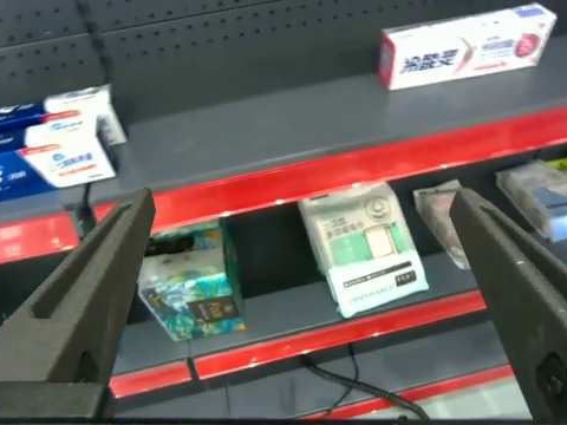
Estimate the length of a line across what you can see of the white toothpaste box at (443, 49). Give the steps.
Physical size ≈ 18.3 cm
Opposite edges: (379, 61), (549, 32)
Size in the image = sqrt((549 - 379)^2 + (61 - 32)^2) = 172 px
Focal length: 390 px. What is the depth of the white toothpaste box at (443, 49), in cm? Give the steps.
Depth = focal length * physical size / size in the image = 390 * 18.3 / 172 = 41.5 cm
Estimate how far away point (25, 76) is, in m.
0.56
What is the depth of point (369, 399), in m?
1.00
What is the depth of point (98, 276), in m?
0.09
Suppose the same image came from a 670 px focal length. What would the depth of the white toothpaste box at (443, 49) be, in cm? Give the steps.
Depth = focal length * physical size / size in the image = 670 * 18.3 / 172 = 71.3 cm
